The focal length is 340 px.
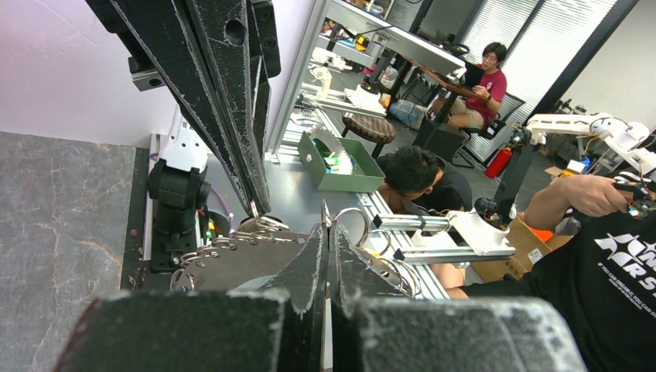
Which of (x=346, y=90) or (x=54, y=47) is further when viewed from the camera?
(x=346, y=90)

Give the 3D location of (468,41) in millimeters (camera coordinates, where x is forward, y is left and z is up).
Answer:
(4351, -1770, 1904)

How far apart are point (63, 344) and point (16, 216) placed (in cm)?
23.6

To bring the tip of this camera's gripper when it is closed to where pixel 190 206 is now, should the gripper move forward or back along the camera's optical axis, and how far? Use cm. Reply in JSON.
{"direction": "forward", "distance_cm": 37.7}

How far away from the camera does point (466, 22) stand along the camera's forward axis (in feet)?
14.156

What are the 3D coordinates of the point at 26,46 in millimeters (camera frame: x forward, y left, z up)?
(597, 552, 253)

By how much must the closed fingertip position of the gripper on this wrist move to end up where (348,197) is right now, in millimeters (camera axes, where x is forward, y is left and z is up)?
(750, -42, -10)

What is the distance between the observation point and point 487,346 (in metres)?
0.030

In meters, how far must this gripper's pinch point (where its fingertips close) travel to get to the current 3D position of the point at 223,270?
0.059

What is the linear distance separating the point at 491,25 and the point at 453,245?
4.236 m

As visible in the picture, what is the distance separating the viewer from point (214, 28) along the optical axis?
0.126 metres

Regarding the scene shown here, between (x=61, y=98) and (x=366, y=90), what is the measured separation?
112.1 cm

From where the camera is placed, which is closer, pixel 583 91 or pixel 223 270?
pixel 223 270

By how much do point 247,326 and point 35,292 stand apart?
565 mm

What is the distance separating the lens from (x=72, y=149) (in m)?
0.652

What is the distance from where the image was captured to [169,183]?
0.495 m

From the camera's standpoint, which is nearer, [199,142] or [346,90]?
[199,142]

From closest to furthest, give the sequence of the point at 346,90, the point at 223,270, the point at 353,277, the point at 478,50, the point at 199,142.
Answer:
1. the point at 353,277
2. the point at 223,270
3. the point at 199,142
4. the point at 346,90
5. the point at 478,50

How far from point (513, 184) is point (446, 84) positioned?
2506 mm

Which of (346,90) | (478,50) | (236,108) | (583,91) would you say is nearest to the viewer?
(236,108)

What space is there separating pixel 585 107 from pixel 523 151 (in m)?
3.477

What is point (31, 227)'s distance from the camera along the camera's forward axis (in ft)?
1.631

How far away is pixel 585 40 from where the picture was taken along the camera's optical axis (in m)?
3.347

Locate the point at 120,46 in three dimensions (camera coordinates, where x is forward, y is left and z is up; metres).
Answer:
(0.648, 0.418, 0.274)

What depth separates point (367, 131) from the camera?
1.756 meters

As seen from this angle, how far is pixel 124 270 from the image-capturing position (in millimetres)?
503

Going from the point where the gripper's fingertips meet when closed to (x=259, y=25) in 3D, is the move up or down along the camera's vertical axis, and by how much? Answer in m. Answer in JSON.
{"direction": "up", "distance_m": 0.097}
